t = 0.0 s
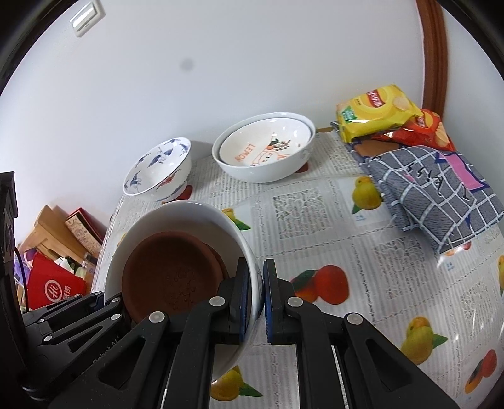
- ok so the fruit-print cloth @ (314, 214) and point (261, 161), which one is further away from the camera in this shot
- point (261, 161)
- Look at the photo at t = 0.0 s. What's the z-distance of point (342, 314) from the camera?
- 19.0 centimeters
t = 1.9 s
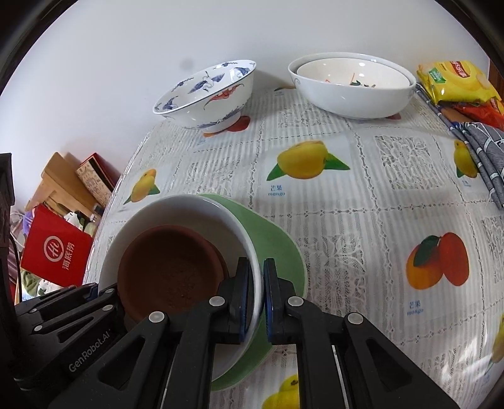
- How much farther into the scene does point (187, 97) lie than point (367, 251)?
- 16.7 centimeters
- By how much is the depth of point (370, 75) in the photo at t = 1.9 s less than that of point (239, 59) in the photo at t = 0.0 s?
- 7.6 centimeters
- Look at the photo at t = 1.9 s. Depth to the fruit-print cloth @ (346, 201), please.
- 16.7 centimeters
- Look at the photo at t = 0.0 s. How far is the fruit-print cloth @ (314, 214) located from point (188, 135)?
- 35.0 centimeters
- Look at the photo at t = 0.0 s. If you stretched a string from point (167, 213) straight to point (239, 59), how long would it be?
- 36.4 centimeters
